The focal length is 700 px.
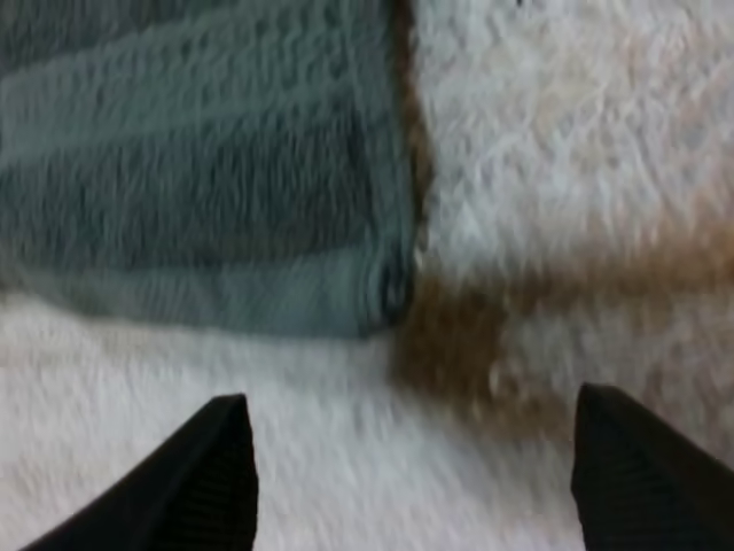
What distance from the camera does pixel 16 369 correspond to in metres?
0.222

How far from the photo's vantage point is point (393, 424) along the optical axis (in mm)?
149

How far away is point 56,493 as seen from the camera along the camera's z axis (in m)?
0.221

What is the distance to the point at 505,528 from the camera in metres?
0.139

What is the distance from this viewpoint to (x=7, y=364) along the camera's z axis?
22.4 cm

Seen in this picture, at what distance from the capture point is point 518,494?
5.31 inches

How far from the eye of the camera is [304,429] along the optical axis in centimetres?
16.2

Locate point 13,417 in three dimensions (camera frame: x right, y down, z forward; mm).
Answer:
(-118, 43, 229)

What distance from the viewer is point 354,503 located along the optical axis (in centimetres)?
16.0

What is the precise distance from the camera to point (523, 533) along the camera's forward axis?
0.137 m
